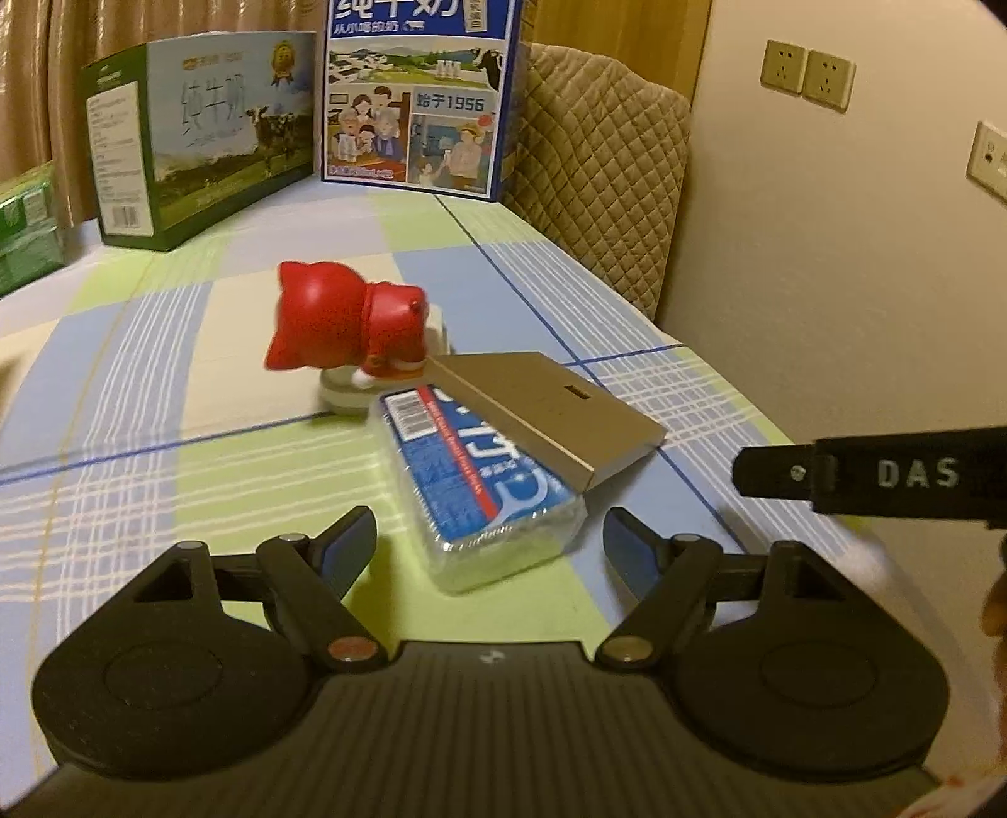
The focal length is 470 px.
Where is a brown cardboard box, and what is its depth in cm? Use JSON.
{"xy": [578, 430], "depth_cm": 18.3}
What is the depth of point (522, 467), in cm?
16.6
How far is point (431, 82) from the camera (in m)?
0.417
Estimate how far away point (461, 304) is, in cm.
31.2
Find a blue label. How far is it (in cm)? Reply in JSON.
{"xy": [473, 478], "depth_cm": 16.0}
